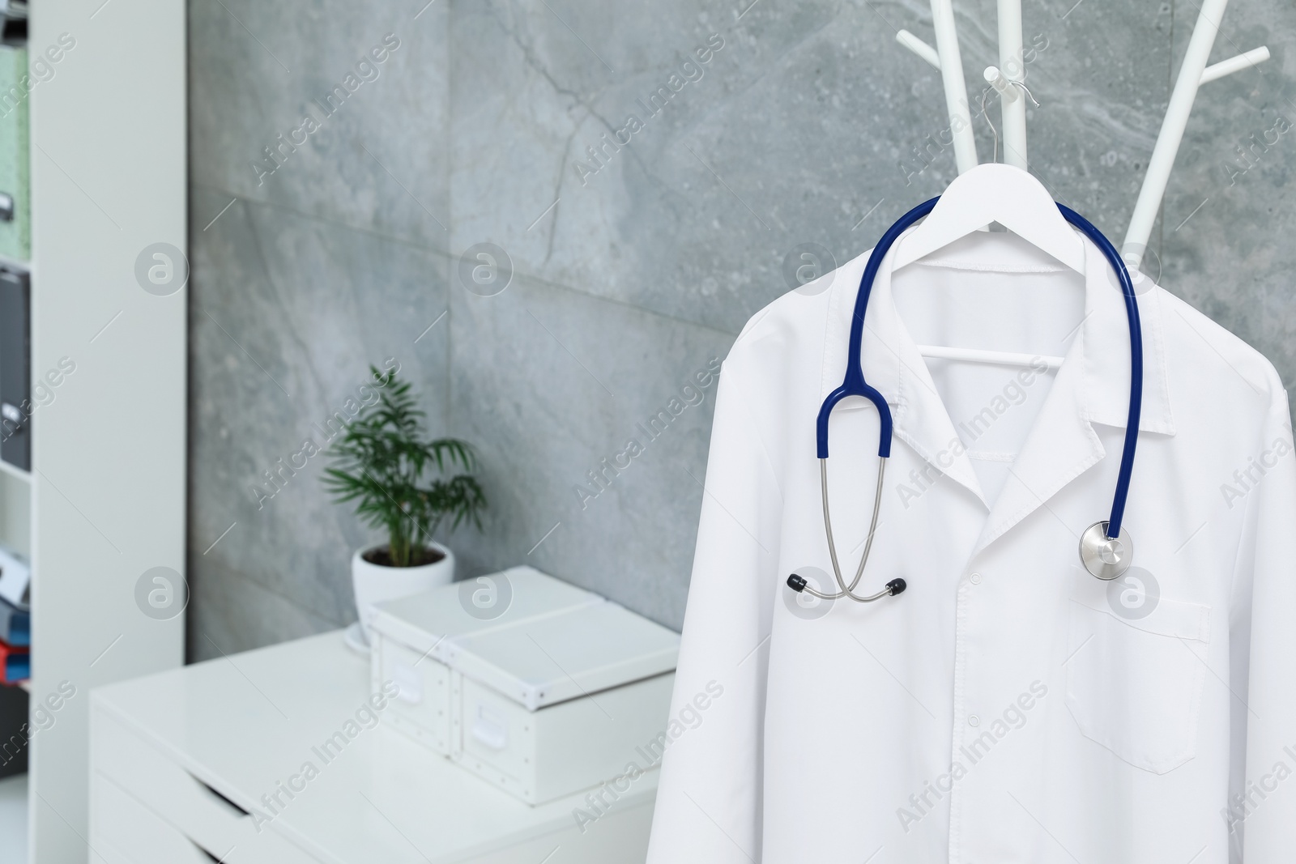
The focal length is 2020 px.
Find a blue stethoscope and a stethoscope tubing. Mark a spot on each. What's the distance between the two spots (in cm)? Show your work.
Blue stethoscope: pixel (1095, 539), depth ≈ 158.1 cm
Stethoscope tubing: pixel (881, 406), depth ≈ 164.5 cm
Gap in the image plane ≈ 19.2 cm
Depth gap = 164.5 - 158.1 = 6.4 cm
Total distance = √(gap in the image plane² + depth gap²) = √(19.2² + 6.4²) = 20.2 cm
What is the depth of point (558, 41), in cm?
236.4
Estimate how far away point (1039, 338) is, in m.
1.666
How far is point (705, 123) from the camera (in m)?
2.199
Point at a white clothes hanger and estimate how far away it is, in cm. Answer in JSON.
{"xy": [978, 214], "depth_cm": 161.6}
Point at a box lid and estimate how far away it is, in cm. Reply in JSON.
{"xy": [564, 653], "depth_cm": 222.2}
